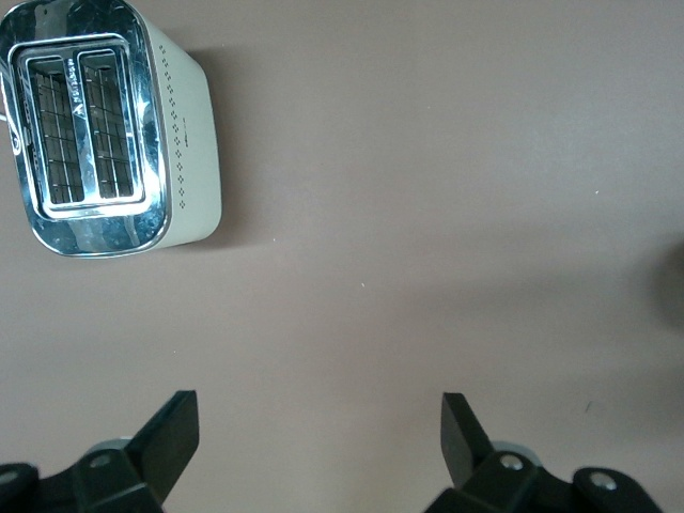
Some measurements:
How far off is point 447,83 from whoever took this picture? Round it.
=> 55 cm
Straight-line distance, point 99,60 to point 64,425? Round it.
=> 54 cm
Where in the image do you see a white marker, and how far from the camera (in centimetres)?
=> No white marker in view, so I can't say.
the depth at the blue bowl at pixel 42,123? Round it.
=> The camera can't see the blue bowl from here.
